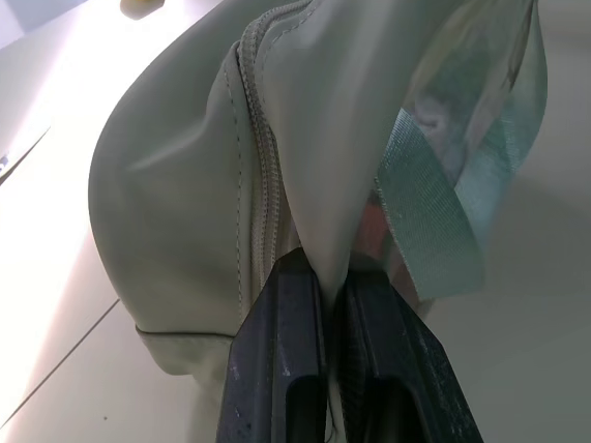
depth from camera for the spot at pixel x=332, y=68
Roughly is fine.
3 inches
What's the range from the camera to the spot at pixel x=76, y=272? Roughly is fine.
10 inches
What is the direct line distance between the spot at pixel x=30, y=233 and the spot at pixel x=319, y=253? Roughly is fine.
11 inches
Of the spot at pixel x=108, y=148 and the spot at pixel x=30, y=233, is the latter farther from the camera?
Yes
Between the spot at pixel x=233, y=269 and the spot at pixel x=76, y=272, how far is it? Roughly is fine.
7 inches
Please report the distance between the lens and the spot at pixel x=255, y=192. Roughly is fine.
4 inches
Between the spot at pixel x=108, y=148 and the spot at pixel x=332, y=68, how far is it? Roughly is fine.
3 inches
How far off is the spot at pixel x=319, y=253 from whoever took this picture? Roughly is fine.
3 inches
